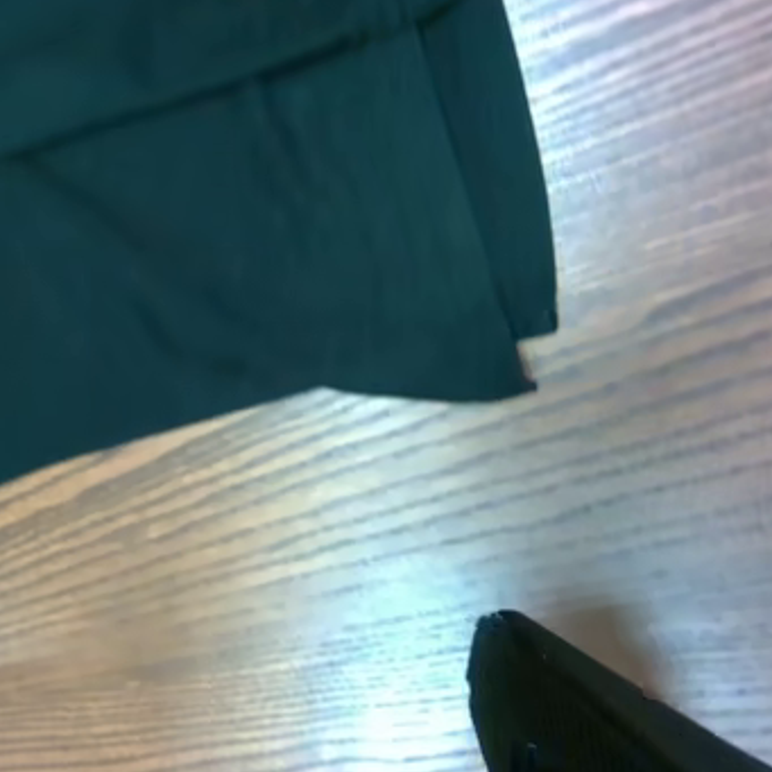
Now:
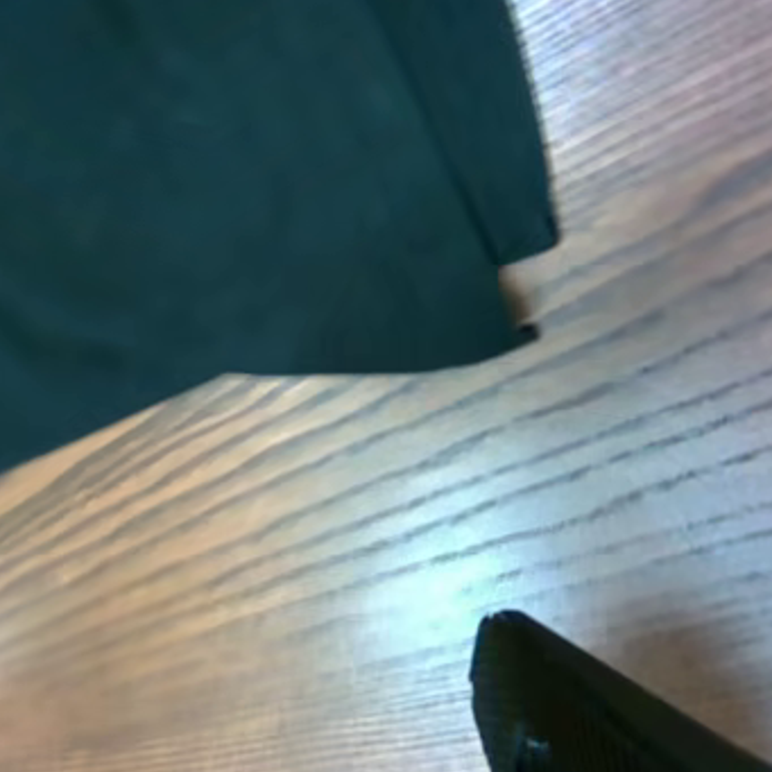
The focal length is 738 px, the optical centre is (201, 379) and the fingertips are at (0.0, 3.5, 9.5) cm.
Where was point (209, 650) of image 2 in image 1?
[259, 601]
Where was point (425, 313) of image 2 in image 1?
[464, 363]
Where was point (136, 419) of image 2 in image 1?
[241, 414]
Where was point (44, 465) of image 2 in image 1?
[157, 441]
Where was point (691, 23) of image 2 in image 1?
[652, 212]
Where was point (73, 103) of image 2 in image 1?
[242, 187]
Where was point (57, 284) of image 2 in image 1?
[203, 308]
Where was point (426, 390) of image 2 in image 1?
[455, 418]
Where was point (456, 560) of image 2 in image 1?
[458, 544]
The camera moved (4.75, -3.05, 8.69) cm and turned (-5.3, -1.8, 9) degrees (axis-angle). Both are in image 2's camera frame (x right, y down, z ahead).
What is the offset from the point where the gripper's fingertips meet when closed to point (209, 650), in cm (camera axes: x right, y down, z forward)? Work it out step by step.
Match in image 1: (259, 601)
Lens distortion: small
Corrected for the turn = (259, 601) rotated by (5.3, 1.8, -9) degrees = (309, 516)
Parallax in y = 516 - 650 = -134 px
Pixels from centre = 516 - 379 = 137 px
Depth = (focal length * move down - pixels from centre * move ahead) / parallax = (738 * (-3.05) - 137 * 8.69) / (-134) = (-2250.9 - 1190.53) / (-134) = -3441.43 / (-134) = 25.7 cm
Right of the camera = (x - centre x) * depth / focal length = (209 - 201) * 25.7 / 738 = 0.3 cm
Down from the camera = (y - centre y) * depth / focal length = (650 - 379) * 25.7 / 738 = 9.4 cm
Offset = (right, down, depth) - fingertips = (0.3, 9.4, 25.7) - (0.0, 3.5, 9.5) = (0.3, 5.9, 16.2) cm
If I closed now, would that point be between the fingertips? no
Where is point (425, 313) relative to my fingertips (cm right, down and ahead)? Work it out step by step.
Match in image 1: (464, 363)
Lens distortion: small
Corrected for the turn = (464, 363) rotated by (5.3, 1.8, -9) degrees = (482, 250)
Parallax in y = 250 - 313 = -63 px
Pixels from centre = 250 - 379 = -129 px
Depth = (focal length * move down - pixels from centre * move ahead) / parallax = (738 * (-3.05) - (-129) * 8.69) / (-63) = (-2250.9 - (-1121.01)) / (-63) = -1129.89 / (-63) = 17.9 cm
Right of the camera = (x - centre x) * depth / focal length = (425 - 201) * 17.9 / 738 = 5.4 cm
Down from the camera = (y - centre y) * depth / focal length = (313 - 379) * 17.9 / 738 = -1.6 cm
Offset = (right, down, depth) - fingertips = (5.4, -1.6, 17.9) - (0.0, 3.5, 9.5) = (5.4, -5.1, 8.4) cm
If I closed now, would that point be between the fingertips? no
